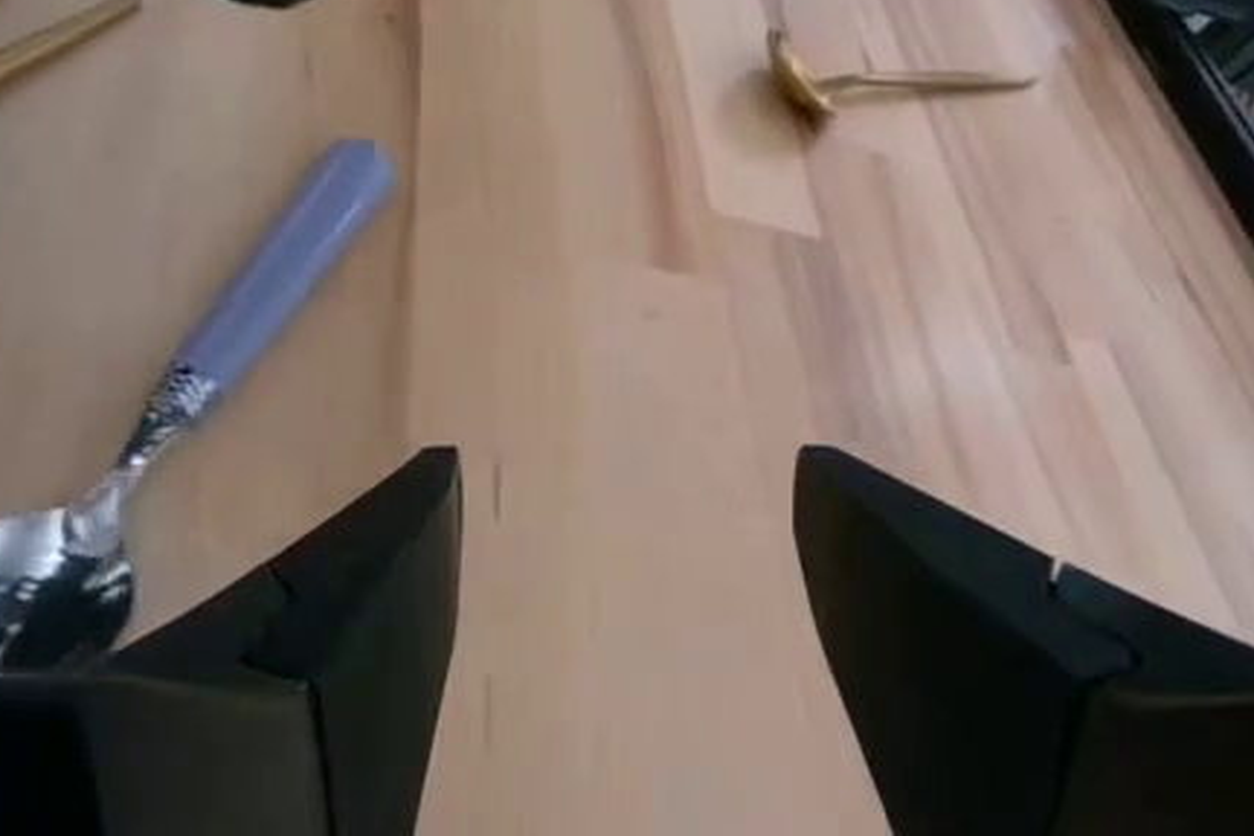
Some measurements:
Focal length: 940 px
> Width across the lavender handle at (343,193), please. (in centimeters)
1.6
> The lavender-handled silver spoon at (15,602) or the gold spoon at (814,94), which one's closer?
lavender-handled silver spoon
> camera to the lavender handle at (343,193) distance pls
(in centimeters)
23.1
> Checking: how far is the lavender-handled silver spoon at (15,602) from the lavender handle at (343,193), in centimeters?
11.6
